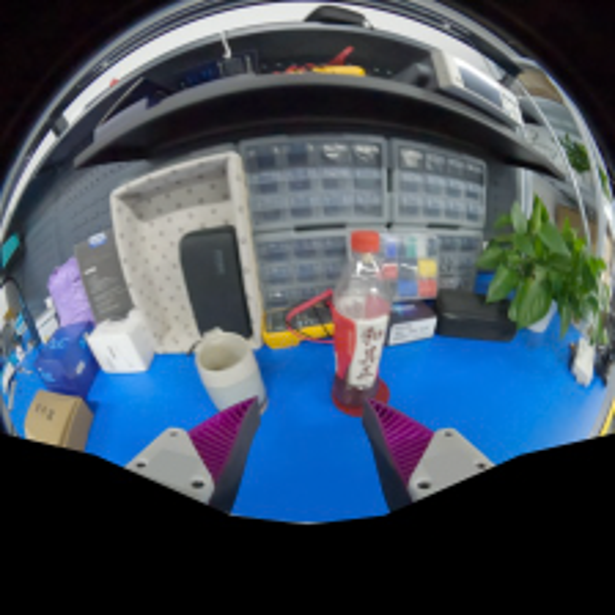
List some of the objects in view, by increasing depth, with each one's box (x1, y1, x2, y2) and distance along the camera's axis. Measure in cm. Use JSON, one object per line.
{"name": "plastic bottle with red cap", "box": [332, 231, 393, 417], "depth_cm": 22.2}
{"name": "white ceramic mug", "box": [195, 329, 266, 412], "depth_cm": 25.6}
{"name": "white plastic box", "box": [88, 310, 154, 373], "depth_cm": 35.4}
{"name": "black rectangular case", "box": [178, 225, 253, 338], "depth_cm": 35.6}
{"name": "black rectangular case", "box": [437, 291, 516, 340], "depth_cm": 38.9}
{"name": "yellow multimeter", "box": [264, 308, 335, 349], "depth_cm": 42.6}
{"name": "blue plastic object", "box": [398, 280, 417, 299], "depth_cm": 44.4}
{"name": "blue plastic object", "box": [475, 272, 494, 294], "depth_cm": 59.8}

